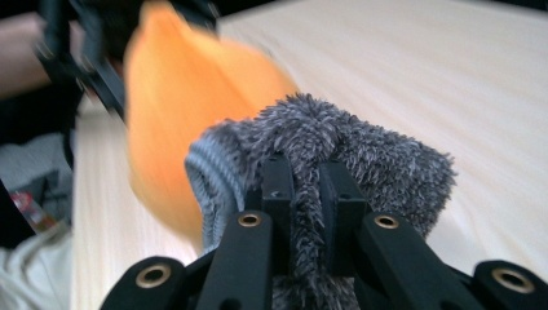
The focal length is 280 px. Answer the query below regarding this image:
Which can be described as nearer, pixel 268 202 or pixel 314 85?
pixel 268 202

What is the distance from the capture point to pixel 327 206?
8.1 centimetres

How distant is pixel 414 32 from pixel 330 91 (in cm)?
18.8

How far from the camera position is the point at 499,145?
0.225 metres

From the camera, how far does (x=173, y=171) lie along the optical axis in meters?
0.126

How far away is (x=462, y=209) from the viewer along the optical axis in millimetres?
189

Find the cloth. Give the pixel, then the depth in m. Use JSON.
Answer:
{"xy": [375, 149], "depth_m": 0.106}

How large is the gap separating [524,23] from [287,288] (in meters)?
0.488

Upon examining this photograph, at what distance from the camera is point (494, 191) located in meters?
0.195

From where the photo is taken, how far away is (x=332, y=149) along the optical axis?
10.2 centimetres

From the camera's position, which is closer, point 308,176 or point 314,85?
point 308,176

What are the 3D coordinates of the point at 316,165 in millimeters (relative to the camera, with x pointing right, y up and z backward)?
(14, -4, -96)

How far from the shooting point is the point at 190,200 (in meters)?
0.123

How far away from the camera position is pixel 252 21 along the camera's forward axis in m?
0.516

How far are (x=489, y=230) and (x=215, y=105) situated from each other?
0.184 m

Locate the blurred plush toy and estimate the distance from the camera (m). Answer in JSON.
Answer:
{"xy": [188, 110], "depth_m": 0.141}

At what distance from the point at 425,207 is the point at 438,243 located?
0.092 m

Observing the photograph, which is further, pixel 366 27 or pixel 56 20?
pixel 366 27

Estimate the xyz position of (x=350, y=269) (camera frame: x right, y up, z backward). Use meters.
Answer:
(0.021, -0.031, -0.076)
